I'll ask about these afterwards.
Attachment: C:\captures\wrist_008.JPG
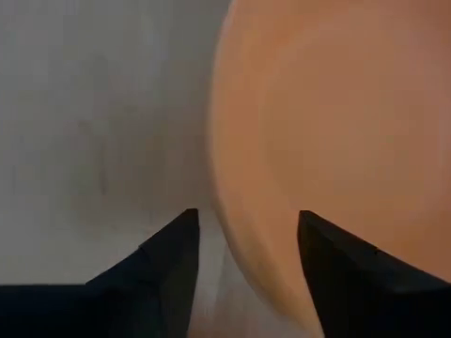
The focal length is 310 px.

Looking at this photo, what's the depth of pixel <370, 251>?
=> 0.074 m.
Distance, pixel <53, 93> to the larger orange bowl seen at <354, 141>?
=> That's roughly 0.140 m.
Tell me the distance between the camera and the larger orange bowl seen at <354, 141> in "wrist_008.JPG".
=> I'd say 0.152 m.
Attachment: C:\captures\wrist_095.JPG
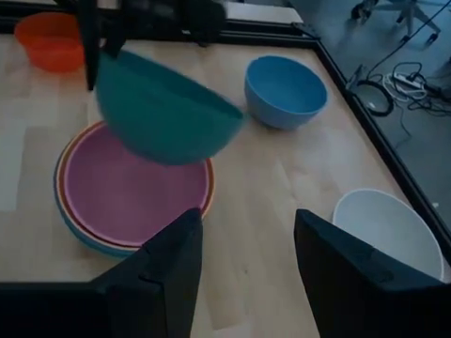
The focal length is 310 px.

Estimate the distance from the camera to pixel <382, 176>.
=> It's 0.557 m away.
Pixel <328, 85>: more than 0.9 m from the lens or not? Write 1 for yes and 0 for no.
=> 0
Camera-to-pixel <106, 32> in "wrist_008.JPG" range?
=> It's about 0.130 m away.
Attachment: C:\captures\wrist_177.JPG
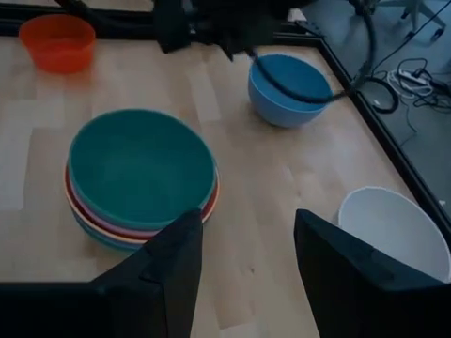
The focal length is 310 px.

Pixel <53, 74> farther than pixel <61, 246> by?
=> It's 0.157 m deeper.
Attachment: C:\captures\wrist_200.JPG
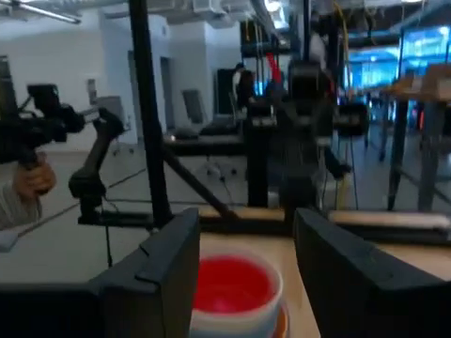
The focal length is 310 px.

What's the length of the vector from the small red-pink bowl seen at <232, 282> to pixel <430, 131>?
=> My estimate is 2.300 m.
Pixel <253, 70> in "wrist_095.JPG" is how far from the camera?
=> Somewhere near 0.549 m.
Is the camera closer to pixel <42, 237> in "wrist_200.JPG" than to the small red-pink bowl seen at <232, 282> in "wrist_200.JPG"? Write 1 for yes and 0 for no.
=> 0
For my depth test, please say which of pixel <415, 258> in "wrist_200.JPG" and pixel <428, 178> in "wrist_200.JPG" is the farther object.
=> The farther one is pixel <428, 178> in "wrist_200.JPG".
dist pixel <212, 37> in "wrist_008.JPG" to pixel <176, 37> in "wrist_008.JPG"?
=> Looks like 0.016 m.
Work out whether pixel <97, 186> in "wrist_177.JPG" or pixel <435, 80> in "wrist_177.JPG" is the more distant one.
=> I think pixel <435, 80> in "wrist_177.JPG".
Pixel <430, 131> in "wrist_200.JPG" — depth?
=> Around 2.172 m.
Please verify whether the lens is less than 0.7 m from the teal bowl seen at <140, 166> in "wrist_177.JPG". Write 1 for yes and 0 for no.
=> 1
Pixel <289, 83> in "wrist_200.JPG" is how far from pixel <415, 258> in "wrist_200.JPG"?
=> They're about 0.455 m apart.
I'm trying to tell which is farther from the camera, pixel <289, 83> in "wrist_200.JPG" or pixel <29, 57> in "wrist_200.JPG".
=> Pixel <29, 57> in "wrist_200.JPG" is more distant.
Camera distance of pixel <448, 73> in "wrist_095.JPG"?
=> Somewhere near 2.472 m.
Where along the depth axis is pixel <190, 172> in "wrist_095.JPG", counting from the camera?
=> Close to 0.374 m.
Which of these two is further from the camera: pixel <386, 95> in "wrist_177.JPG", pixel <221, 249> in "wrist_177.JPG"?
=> Pixel <386, 95> in "wrist_177.JPG", by depth.
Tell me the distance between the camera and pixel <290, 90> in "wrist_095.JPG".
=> Around 0.588 m.
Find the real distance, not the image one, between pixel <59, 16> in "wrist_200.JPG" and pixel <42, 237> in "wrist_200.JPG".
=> About 4.155 m apart.
